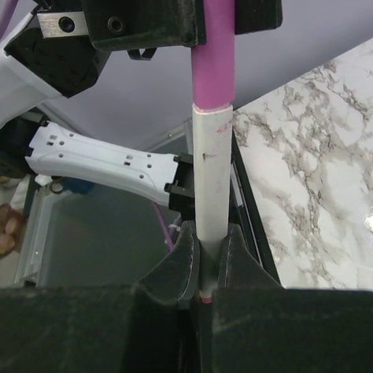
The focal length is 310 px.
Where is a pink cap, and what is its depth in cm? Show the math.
Position in the image: (212, 71)
Edge pixels: (191, 55), (234, 55)
Size in the image = 234 − 191 = 43 px
Physical size ≈ 1.2 cm
Depth = focal length × physical size / size in the image = 310 × 1.2 / 43 = 8.7 cm
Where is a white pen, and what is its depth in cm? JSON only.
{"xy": [211, 172], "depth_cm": 10.4}
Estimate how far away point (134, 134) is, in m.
0.735
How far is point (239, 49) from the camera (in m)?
0.612
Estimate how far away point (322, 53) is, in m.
0.640
